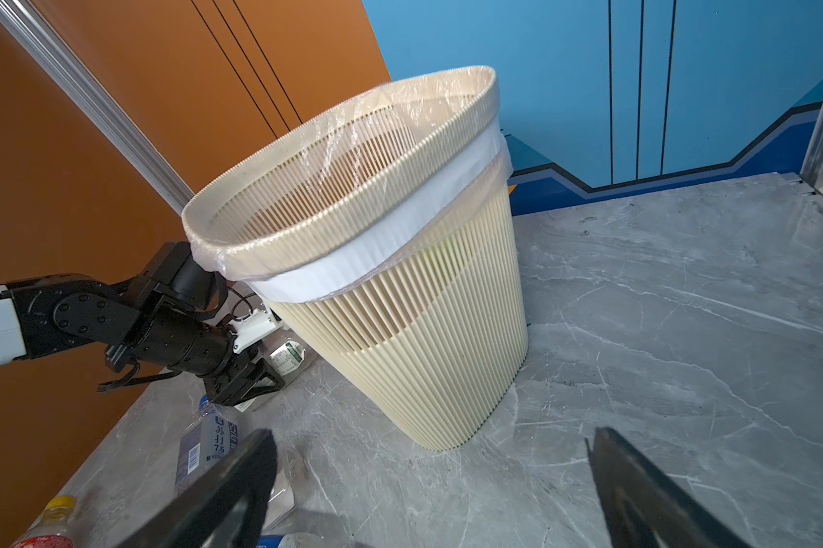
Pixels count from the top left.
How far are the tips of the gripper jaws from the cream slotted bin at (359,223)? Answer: 11.0 centimeters.
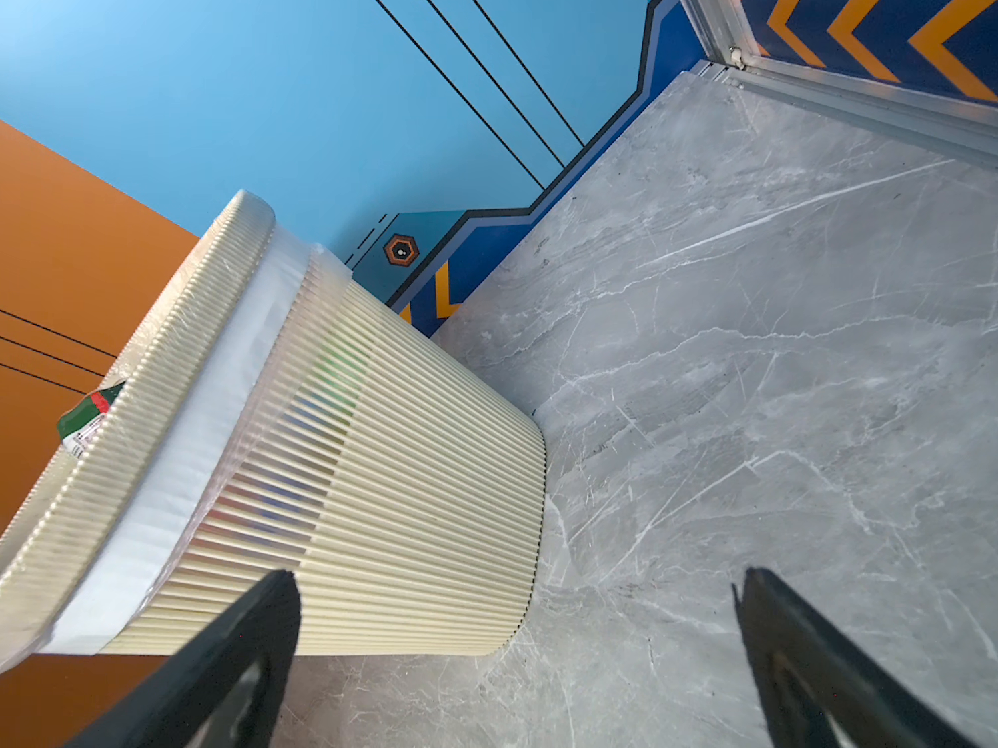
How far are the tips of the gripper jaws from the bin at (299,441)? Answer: 18.2 centimeters.
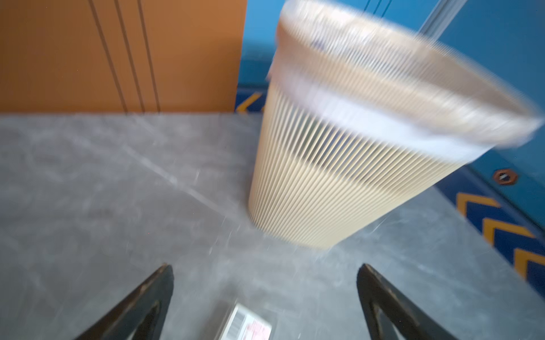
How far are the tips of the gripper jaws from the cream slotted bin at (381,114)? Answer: 13.5 centimeters.
